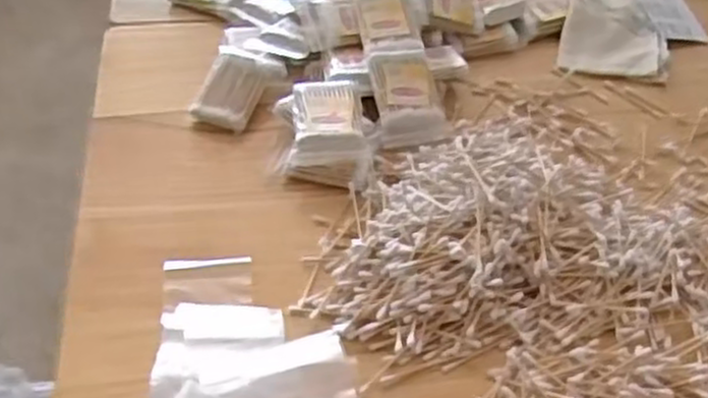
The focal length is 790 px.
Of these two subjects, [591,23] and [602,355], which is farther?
[591,23]

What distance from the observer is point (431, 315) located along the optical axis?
1.809ft

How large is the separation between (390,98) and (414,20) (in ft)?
0.31

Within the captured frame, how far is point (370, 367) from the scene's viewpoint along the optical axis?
53.9 cm

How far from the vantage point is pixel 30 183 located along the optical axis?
1.51 metres

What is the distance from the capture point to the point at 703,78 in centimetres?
74.8

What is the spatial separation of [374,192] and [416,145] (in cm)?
6.8

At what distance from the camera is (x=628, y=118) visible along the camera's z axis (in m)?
0.72

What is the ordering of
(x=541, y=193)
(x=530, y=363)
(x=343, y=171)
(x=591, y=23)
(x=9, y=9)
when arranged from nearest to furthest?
(x=530, y=363)
(x=541, y=193)
(x=343, y=171)
(x=591, y=23)
(x=9, y=9)

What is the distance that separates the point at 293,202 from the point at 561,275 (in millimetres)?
237

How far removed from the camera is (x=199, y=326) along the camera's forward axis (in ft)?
1.85

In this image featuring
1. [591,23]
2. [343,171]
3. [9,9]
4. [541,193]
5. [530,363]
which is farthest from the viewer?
[9,9]

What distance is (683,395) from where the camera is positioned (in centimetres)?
51.0

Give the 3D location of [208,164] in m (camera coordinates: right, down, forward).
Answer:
(-0.128, -0.029, 0.715)

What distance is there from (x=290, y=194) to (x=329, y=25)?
17.1cm

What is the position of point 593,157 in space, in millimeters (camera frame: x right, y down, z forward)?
(208, -36, 678)

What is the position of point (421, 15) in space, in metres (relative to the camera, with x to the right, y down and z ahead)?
(0.065, -0.171, 0.756)

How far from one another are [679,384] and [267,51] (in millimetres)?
469

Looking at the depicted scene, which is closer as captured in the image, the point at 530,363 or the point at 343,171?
the point at 530,363

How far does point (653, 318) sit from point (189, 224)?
14.83 inches

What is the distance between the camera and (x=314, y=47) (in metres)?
0.75

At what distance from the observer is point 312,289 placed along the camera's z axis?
0.60m

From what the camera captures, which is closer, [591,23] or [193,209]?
[193,209]
